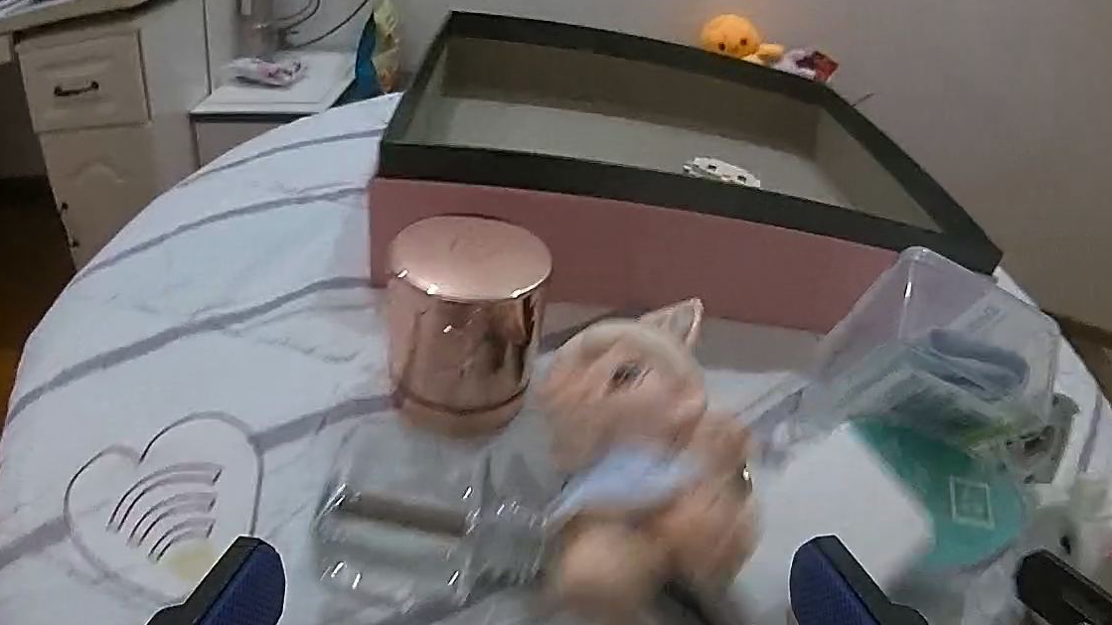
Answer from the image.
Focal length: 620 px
Let me know the depth of the rose-gold cylindrical tin. (in cm) Reply in plain English. In this image, the depth of the rose-gold cylindrical tin is roughly 15 cm.
Let me know the length of the rose-gold cylindrical tin. (in cm) Reply in plain English. Physically, the rose-gold cylindrical tin is about 6 cm in length.
How wide do my fingers need to spread to hold the rose-gold cylindrical tin, in cm? Reply in plain English. The real-world width of the rose-gold cylindrical tin is close to 4 cm.
Compute the norm of the vector from the pink doll at [653, 502] to the rose-gold cylindrical tin at [465, 287]. (in cm) Reply in plain English. As the crow flies, the pink doll at [653, 502] to the rose-gold cylindrical tin at [465, 287] is 7 cm.
